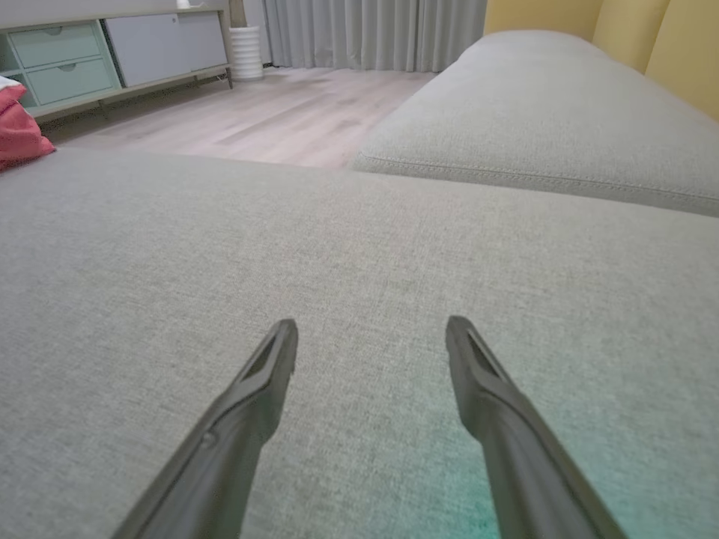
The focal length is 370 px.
<question>Tell me the distance from the viewpoint to the surface at (550,444).
A: 6.2 cm B: 3.9 cm</question>
<answer>A: 6.2 cm</answer>
<question>How far from the camera would you say the surface at (160,431) is?
A: 11.4 cm B: 46.8 cm C: 94.9 cm D: 23.0 cm</question>
<answer>A: 11.4 cm</answer>
<question>Please tell me the depth of the surface at (242,99) as seen from the camera.
A: 528.5 cm B: 1104.5 cm C: 2308.2 cm D: 252.9 cm</question>
<answer>D: 252.9 cm</answer>
<question>I need the depth offset of the surface at (474,26) relative to the surface at (234,519), please.
A: 300.2 cm B: 473.4 cm</question>
<answer>A: 300.2 cm</answer>
<question>What is the distance between the camera and the surface at (594,41)?
A: 201.7 cm B: 378.7 cm</question>
<answer>A: 201.7 cm</answer>
